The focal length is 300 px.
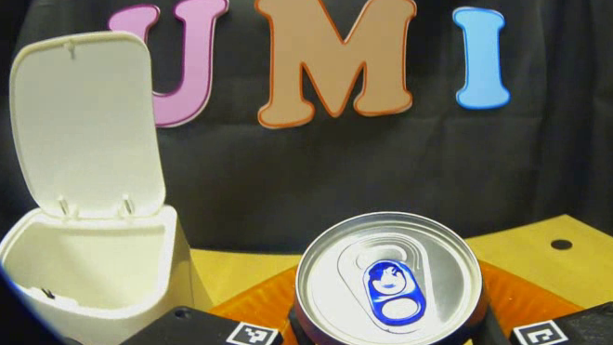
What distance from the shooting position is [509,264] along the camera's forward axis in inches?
18.18

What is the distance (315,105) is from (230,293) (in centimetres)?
45.0

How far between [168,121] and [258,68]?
0.769 feet

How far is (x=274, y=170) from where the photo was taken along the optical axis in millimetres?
627

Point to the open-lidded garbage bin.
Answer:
[89, 266]

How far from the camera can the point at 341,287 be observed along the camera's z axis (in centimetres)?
10.2

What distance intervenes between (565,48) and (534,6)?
0.527ft

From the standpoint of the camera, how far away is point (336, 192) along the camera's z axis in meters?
0.656

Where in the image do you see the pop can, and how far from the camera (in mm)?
[388, 281], 98 mm

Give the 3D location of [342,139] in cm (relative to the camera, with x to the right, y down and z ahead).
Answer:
(7.4, -7.9, 60.6)

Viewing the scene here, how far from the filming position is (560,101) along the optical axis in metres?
0.527

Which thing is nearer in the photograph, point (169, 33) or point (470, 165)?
point (169, 33)

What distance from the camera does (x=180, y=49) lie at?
1.720 feet

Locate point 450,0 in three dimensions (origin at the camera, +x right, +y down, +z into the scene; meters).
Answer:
(0.295, -0.425, 0.478)

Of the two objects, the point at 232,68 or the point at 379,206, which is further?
the point at 379,206

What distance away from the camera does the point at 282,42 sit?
504 mm

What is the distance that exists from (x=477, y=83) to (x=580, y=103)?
345 millimetres

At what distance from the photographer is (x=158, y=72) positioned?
54.1cm

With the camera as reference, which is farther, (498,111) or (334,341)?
(498,111)
